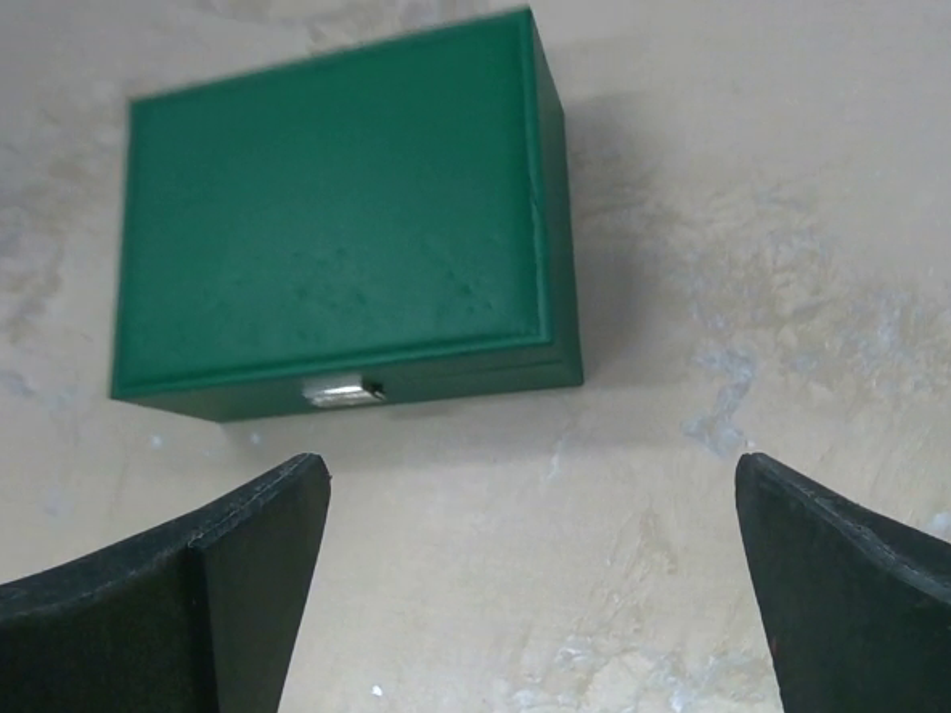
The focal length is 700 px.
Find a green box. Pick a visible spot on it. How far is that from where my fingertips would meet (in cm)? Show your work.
Where the fingertips would meet: pixel (529, 468), depth ≈ 15.0 cm
Green box: pixel (351, 273), depth ≈ 32.6 cm
Forward = object depth - fingertip depth = 32.6 - 15.0 = 17.6 cm
Right of the fingertips ≈ -8.5 cm
Down from the fingertips ≈ -7.3 cm
Distance = √(forward² + right² + down²) = √(17.6² + (-8.5)² + (-7.3)²) = 20.9 cm
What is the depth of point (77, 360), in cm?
46.2
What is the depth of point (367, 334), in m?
0.318
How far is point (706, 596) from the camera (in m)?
0.349
